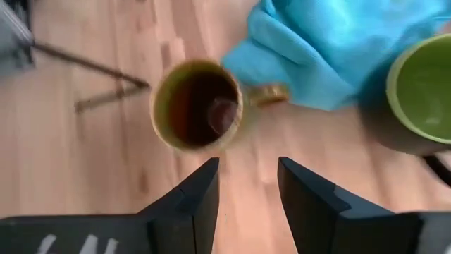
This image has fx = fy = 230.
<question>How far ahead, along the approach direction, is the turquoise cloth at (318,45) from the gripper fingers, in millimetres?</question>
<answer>About 197 millimetres along the axis.</answer>
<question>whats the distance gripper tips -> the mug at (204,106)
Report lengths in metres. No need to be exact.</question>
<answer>0.23 metres, roughly.</answer>
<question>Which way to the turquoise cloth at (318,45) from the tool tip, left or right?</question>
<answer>I'm going with right.</answer>
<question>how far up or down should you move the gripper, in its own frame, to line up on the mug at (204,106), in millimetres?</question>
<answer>For the arm to point straight at the mug at (204,106), its up/down shift in the end effector's frame is 31 millimetres down.</answer>
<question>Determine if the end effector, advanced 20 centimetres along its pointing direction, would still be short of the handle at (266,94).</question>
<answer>No.</answer>
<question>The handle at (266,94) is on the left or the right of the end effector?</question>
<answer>Confirmed: right.</answer>
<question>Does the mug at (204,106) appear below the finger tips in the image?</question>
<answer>No.</answer>
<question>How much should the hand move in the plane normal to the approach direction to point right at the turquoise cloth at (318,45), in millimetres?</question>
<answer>The gripper should go 96 millimetres right and 51 millimetres up.</answer>
